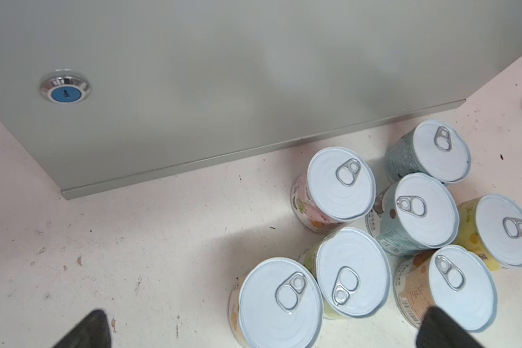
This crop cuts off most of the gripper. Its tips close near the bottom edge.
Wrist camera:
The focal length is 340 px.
Input: tool tip to the pink-labelled can @ (333,191), distance please
Output: Approximately 25.8 cm
